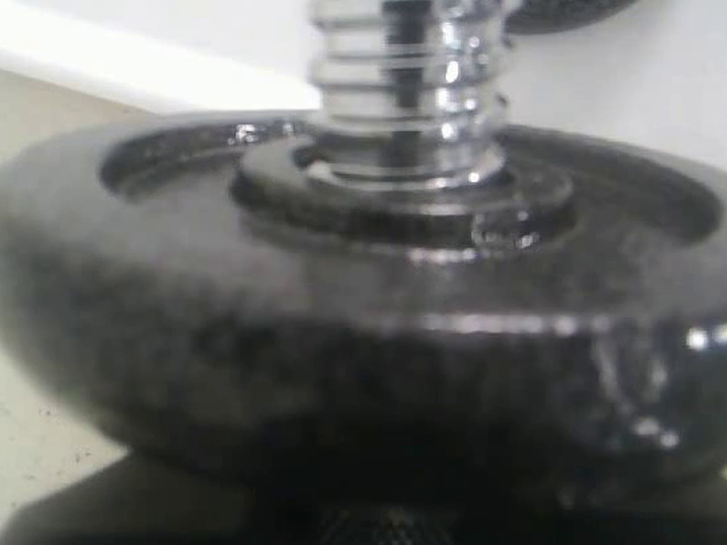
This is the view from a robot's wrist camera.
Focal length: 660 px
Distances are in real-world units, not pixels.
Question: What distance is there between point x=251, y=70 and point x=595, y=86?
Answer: About 95 millimeters.

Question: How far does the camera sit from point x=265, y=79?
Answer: 184 millimeters from the camera.

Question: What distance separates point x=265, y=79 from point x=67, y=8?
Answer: Approximately 63 millimeters.

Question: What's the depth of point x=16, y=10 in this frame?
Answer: Around 192 millimeters.

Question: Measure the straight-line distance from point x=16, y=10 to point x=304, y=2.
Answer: I'd say 85 millimeters.

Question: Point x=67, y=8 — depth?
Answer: It's about 191 millimeters away.

